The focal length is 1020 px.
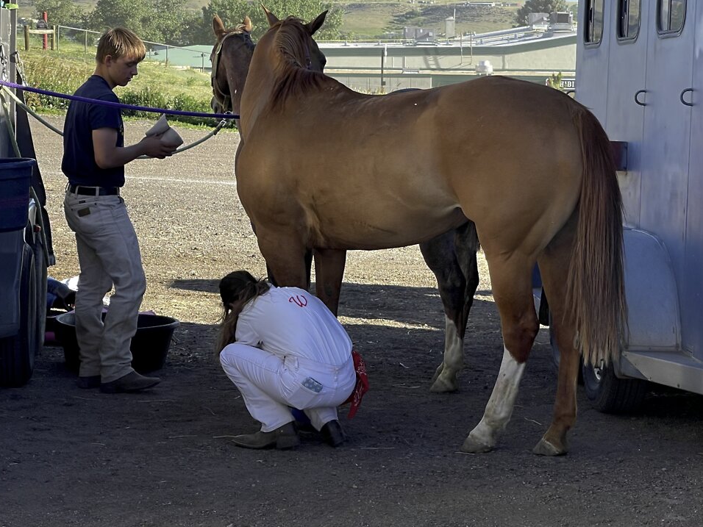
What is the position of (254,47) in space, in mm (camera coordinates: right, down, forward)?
(-562, -1257, 5960)

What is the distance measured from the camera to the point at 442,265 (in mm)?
5788

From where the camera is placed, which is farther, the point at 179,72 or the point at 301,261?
the point at 179,72

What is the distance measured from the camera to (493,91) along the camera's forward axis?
433 cm

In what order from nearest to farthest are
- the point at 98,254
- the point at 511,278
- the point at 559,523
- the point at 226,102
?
the point at 559,523 < the point at 511,278 < the point at 98,254 < the point at 226,102

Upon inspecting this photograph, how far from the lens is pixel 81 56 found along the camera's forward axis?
148ft

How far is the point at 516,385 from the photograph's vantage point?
443cm

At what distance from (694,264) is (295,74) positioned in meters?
2.16

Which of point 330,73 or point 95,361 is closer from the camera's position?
point 95,361

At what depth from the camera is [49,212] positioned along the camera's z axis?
11.5 metres

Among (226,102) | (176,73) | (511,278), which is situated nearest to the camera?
(511,278)

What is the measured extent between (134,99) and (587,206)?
2531 centimetres

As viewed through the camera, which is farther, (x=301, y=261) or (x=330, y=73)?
(x=330, y=73)

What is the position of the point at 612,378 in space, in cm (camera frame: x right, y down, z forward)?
(130, 58, 508)

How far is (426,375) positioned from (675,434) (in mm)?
1683

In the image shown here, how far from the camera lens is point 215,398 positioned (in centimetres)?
546

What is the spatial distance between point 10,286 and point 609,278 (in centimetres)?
295

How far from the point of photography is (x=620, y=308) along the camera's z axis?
4350mm

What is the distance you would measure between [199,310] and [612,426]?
3624 mm

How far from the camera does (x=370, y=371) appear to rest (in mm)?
6171

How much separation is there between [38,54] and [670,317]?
131 ft

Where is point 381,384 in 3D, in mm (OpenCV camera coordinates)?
(171, 693, 5881)

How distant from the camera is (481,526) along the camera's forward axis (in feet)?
11.9
